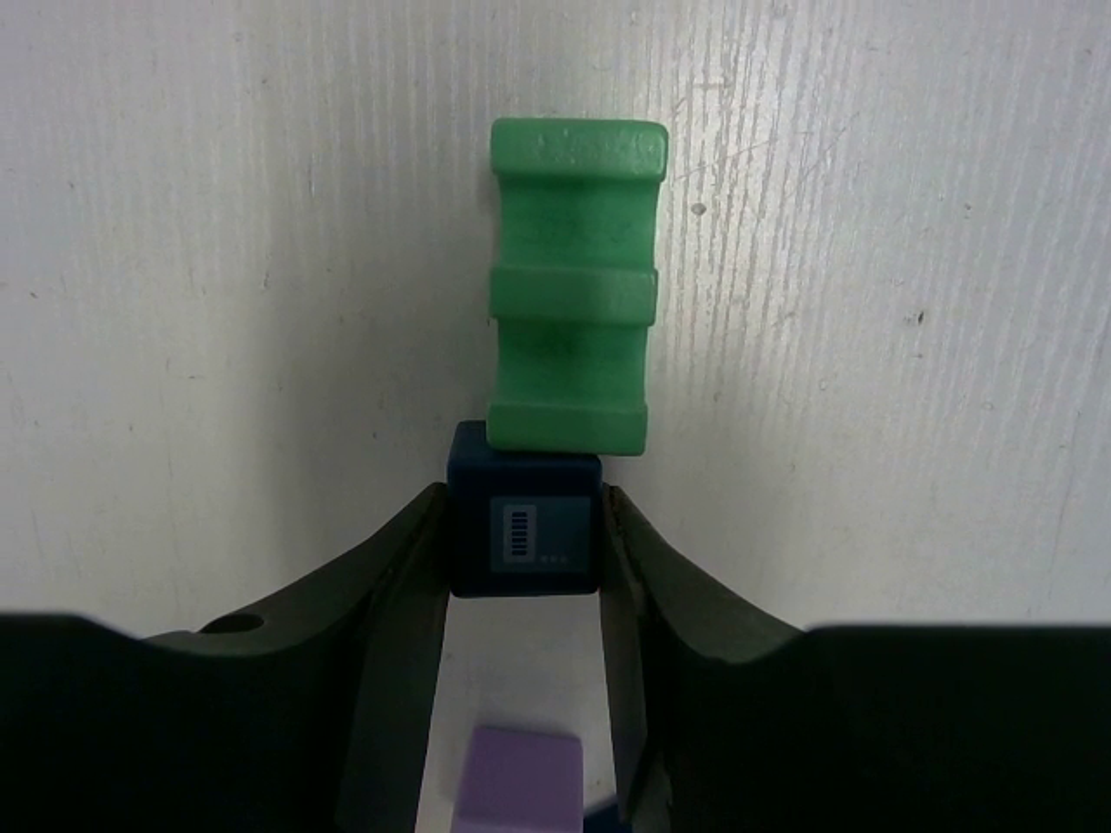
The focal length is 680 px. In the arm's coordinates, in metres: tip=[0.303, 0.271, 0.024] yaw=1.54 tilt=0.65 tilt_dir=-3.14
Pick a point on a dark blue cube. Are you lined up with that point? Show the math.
Dark blue cube: pixel (525, 530)
Where the gripper would land, going straight down: (527, 502)
Gap right in the picture ≈ 0.001 m
Gap up in the picture ≈ 0.000 m
Picture right, in the arm's axes = (cos(yaw), sin(yaw)) = (cos(1.54), sin(1.54)) = (0.031, 1.000)
Picture up, in the arm's axes = (-sin(yaw), cos(yaw)) = (-1.000, 0.031)
Move = gap right × picture right + gap up × picture up = 0.001 × (0.031, 1.000) + 0.000 × (-1.000, 0.031) = (0.000, 0.001) m
New position = tip + move = (0.303, 0.271) + (0.000, 0.001) = (0.303, 0.272) m
Distance to move = √(0.000² + 0.001²) = 0.001 m
Lined up (within 0.02 m)? 0.001 < 0.02, so yes
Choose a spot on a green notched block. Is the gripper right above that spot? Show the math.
Green notched block: pixel (575, 287)
Where the gripper would land, going straight down: (527, 502)
Gap right in the picture ≈ 0.011 m
Gap up in the picture ≈ 0.046 m
Picture right, in the arm's axes = (cos(yaw), sin(yaw)) = (cos(1.54), sin(1.54)) = (0.031, 1.000)
Picture up, in the arm's axes = (-sin(yaw), cos(yaw)) = (-1.000, 0.031)
Move = gap right × picture right + gap up × picture up = 0.011 × (0.031, 1.000) + 0.046 × (-1.000, 0.031) = (-0.046, 0.012) m
New position = tip + move = (0.303, 0.271) + (-0.046, 0.012) = (0.257, 0.283) m
Distance to move = √((-0.046)² + 0.012²) = 0.048 m
Lined up (within 0.02 m)? 0.048 ≥ 0.02, so no
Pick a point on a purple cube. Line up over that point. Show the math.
Purple cube: pixel (521, 781)
Where the gripper would land, going straight down: (527, 502)
Gap right in the picture ≈ -0.001 m
Gap up in the picture ≈ -0.071 m
Picture right, in the arm's axes = (cos(yaw), sin(yaw)) = (cos(1.54), sin(1.54)) = (0.031, 1.000)
Picture up, in the arm's axes = (-sin(yaw), cos(yaw)) = (-1.000, 0.031)
Move = gap right × picture right + gap up × picture up = -0.001 × (0.031, 1.000) + (-0.071) × (-1.000, 0.031) = (0.071, -0.003) m
New position = tip + move = (0.303, 0.271) + (0.071, -0.003) = (0.374, 0.268) m
Distance to move = √(0.071² + (-0.003)²) = 0.071 m
Lined up before moving (within 0.02 m)? 0.071 ≥ 0.02, so no
